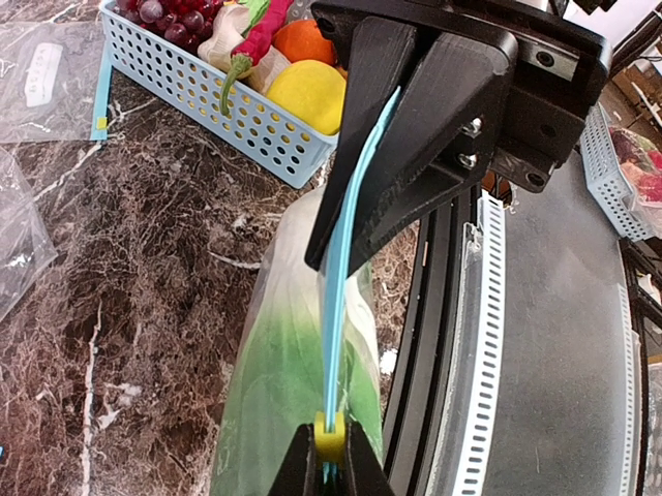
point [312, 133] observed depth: 25.5 centimeters
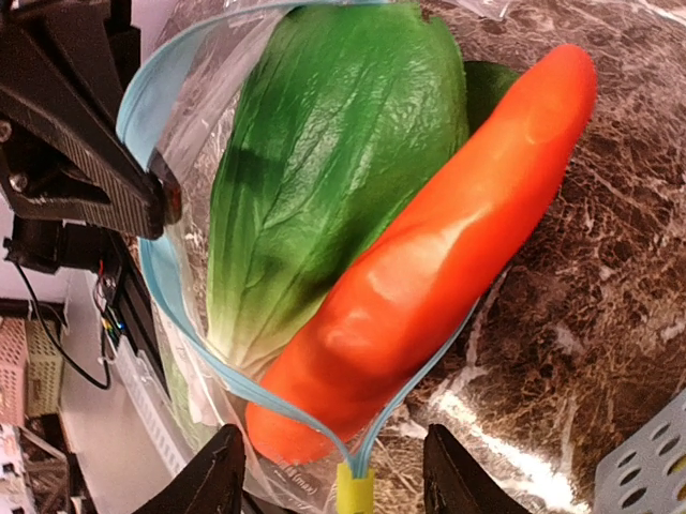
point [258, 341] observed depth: 11.7 centimeters
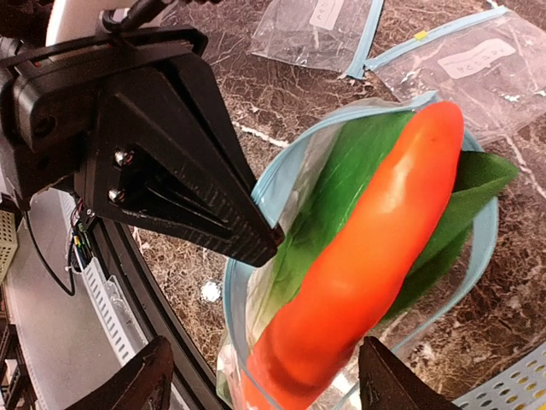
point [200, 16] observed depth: 41.4 centimeters
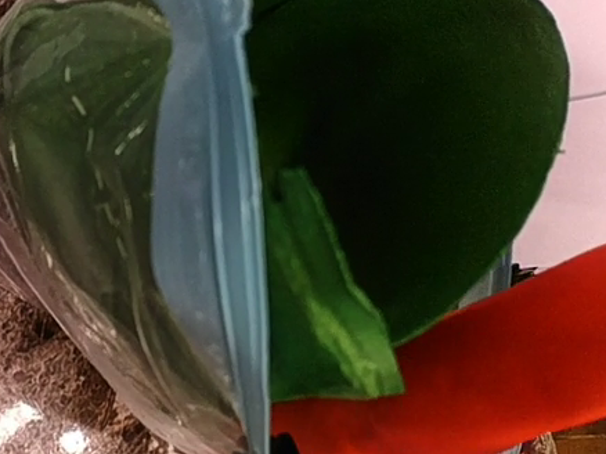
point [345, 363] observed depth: 8.7 centimeters
